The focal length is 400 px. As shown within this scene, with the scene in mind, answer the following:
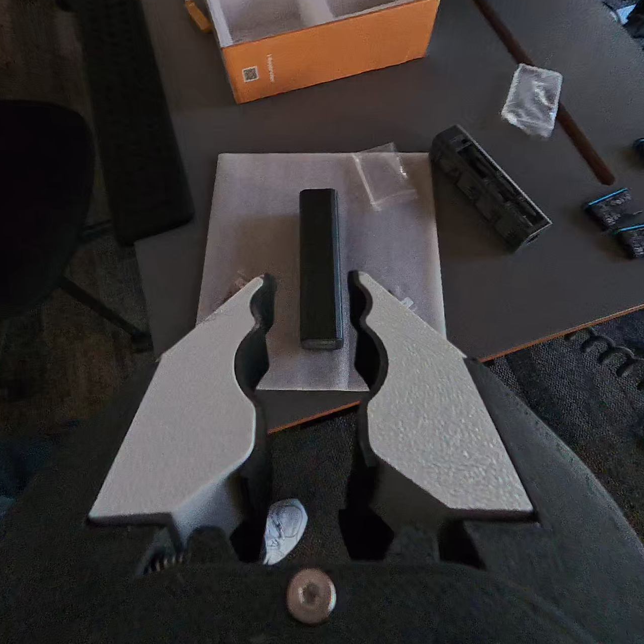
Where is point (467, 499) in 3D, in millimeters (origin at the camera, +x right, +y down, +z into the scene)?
(23, 29, 66)

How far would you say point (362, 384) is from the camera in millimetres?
430

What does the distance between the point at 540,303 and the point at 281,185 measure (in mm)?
341

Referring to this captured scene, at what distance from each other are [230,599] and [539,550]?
44 millimetres

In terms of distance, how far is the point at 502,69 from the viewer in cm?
57.4

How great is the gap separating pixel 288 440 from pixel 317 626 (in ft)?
3.588

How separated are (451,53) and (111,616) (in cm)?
72.1

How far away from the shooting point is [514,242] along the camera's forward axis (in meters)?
0.463

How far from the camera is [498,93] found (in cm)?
56.0

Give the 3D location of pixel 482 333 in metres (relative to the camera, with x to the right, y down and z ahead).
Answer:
(0.177, 0.012, 0.449)

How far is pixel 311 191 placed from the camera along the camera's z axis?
1.506 feet

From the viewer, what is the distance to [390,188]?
50.6 centimetres

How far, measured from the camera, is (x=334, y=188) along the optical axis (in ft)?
1.678

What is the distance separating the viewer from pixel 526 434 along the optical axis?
77 millimetres

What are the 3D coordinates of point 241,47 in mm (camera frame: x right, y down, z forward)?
(-99, -337, 489)

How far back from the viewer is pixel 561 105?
55.1 centimetres
